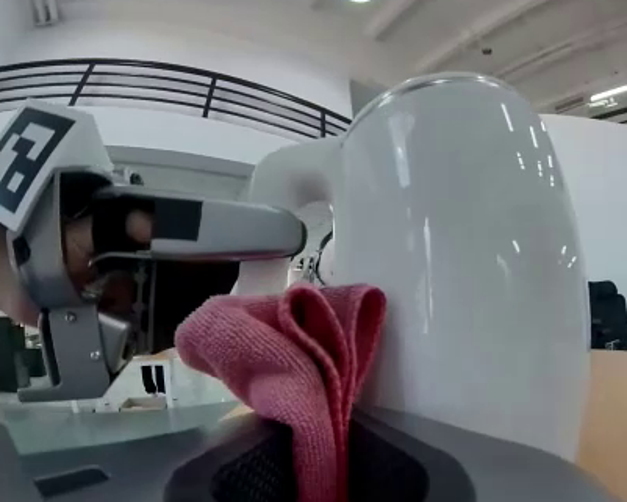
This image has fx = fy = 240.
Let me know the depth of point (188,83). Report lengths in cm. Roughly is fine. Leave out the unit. 246
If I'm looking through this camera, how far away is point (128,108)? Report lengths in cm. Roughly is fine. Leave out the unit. 197
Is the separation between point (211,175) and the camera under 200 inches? yes
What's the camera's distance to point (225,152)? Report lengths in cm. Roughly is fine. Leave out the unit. 242
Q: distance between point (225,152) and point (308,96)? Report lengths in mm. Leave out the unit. 1927
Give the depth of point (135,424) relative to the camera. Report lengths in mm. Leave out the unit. 1328
